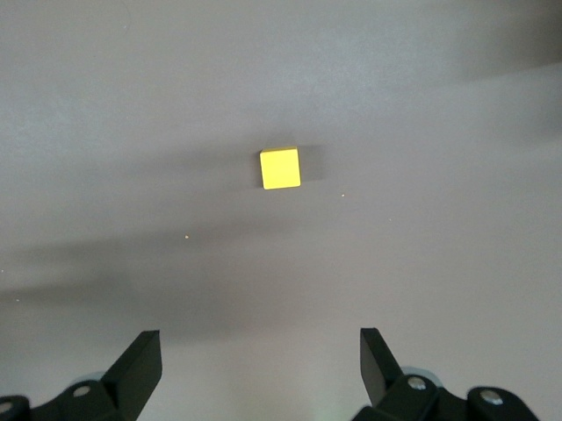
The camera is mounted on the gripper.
**What's the fingertip-to-target distance if the target is the yellow block seen at [279, 167]?**
Roughly 306 mm.

